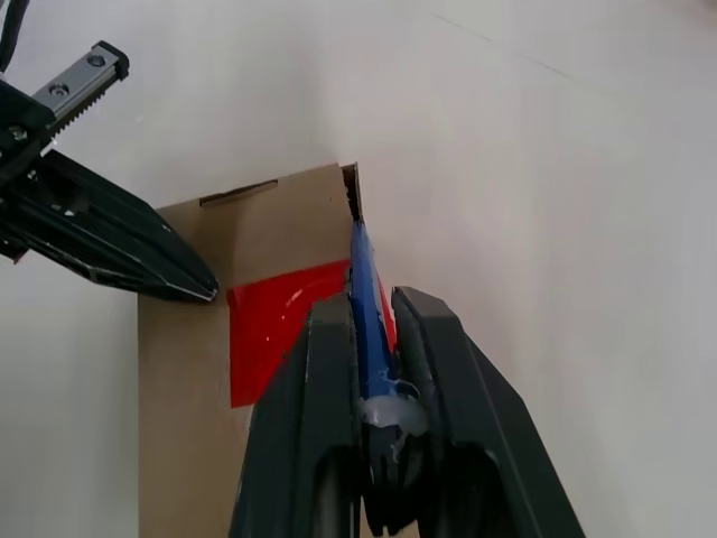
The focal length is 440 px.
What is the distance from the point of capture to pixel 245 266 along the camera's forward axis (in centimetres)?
16.4

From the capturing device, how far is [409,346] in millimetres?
74

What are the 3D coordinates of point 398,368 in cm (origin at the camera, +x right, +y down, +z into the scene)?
(0.8, 1.7, 7.4)

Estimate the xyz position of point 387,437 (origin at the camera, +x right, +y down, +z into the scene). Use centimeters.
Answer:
(0.5, 2.3, 6.1)

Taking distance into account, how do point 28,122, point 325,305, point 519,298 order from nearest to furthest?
point 325,305
point 28,122
point 519,298

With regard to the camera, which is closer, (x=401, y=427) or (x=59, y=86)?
(x=401, y=427)

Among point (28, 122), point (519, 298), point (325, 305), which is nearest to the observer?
point (325, 305)

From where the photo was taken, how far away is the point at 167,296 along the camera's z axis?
0.161 metres

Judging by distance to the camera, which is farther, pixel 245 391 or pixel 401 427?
pixel 245 391

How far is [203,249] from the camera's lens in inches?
6.71

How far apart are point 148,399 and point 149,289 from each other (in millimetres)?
38

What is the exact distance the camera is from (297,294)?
0.507ft

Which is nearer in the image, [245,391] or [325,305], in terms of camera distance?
[325,305]

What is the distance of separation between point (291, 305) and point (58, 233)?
0.080m

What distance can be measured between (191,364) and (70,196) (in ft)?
0.237

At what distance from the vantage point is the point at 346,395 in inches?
2.45

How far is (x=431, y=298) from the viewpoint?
0.284 feet

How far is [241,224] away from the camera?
0.558 ft

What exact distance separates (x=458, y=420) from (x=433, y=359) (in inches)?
0.44

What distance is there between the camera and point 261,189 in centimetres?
17.3

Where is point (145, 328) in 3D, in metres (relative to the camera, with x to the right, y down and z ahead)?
(-0.077, 0.022, 0.163)

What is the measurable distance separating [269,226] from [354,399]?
0.375ft

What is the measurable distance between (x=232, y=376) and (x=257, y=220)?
0.192 feet
